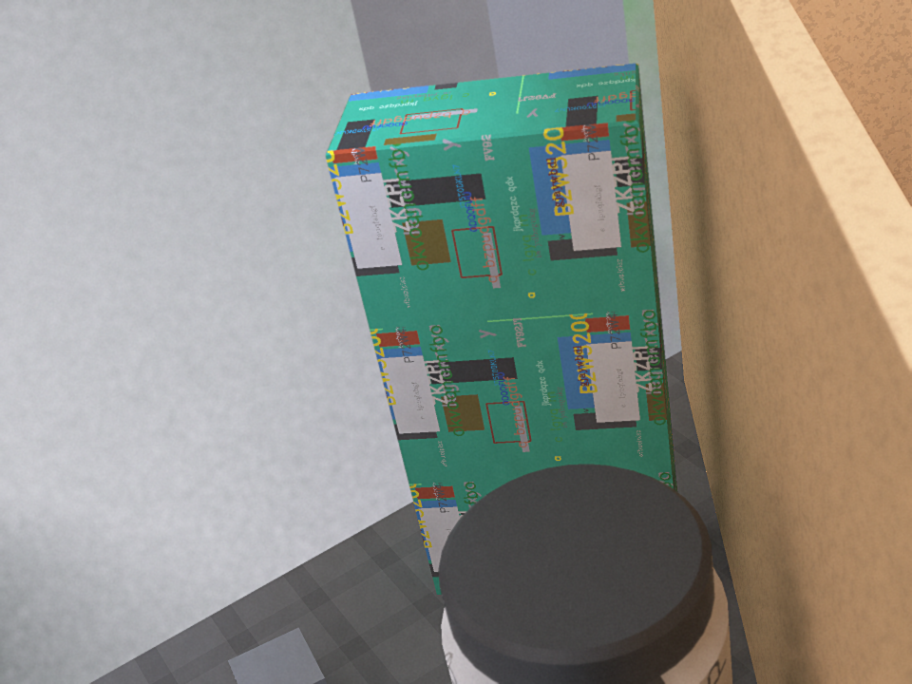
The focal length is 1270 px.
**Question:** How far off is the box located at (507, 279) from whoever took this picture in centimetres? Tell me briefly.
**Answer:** Close to 35.6 cm.

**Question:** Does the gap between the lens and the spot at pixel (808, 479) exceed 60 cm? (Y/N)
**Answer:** N

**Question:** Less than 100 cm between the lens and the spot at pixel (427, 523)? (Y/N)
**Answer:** Y

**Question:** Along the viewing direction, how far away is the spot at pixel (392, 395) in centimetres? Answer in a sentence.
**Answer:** It's about 38.6 cm away.

